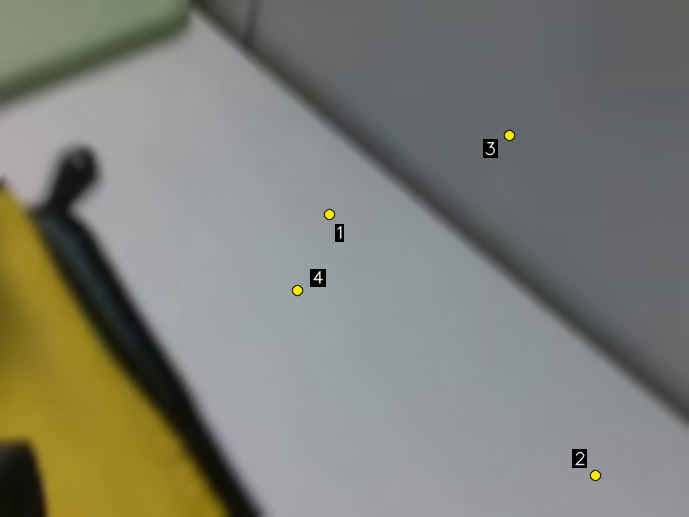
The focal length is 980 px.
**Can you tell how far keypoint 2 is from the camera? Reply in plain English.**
Keypoint 2 sits about 43.7 centimeters away.

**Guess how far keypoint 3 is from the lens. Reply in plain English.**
48.9 centimeters from the camera.

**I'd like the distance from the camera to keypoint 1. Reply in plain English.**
About 48.9 centimeters.

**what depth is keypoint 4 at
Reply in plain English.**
The camera is 45.6 centimeters from keypoint 4.

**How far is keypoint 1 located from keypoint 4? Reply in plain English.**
roughly 5.1 centimeters

